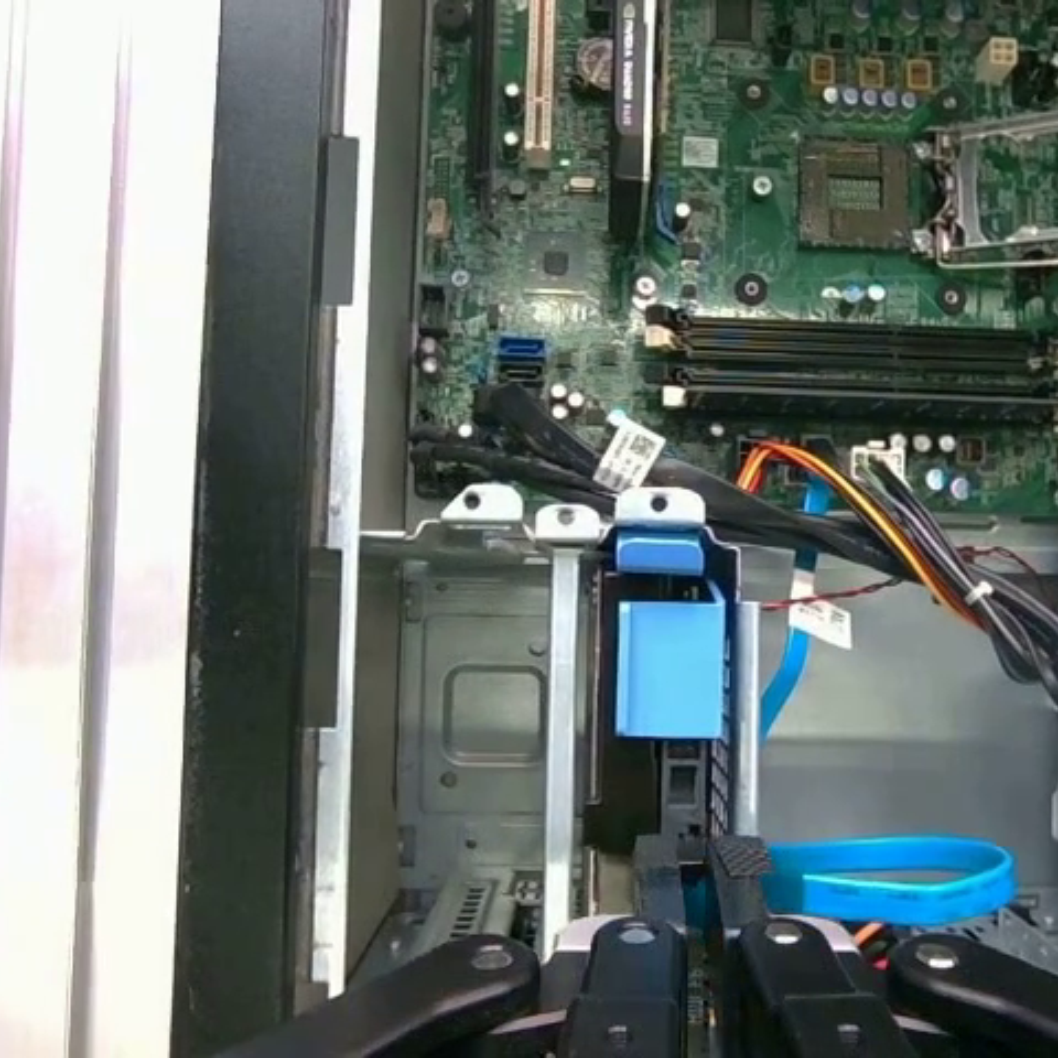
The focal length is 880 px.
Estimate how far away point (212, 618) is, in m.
0.148
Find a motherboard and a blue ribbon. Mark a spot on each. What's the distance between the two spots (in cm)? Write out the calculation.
Motherboard: at (684, 197), depth ≈ 31.9 cm
Blue ribbon: at (807, 882), depth ≈ 16.3 cm
Offset across the image ≈ 19.1 cm
Depth offset = 31.9 − 16.3 = 15.6 cm
Total distance = √(offset across the image² + depth offset²) = √(19.1² + 15.6²) = 24.7 cm
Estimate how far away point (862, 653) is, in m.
0.333
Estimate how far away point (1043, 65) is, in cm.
32.7
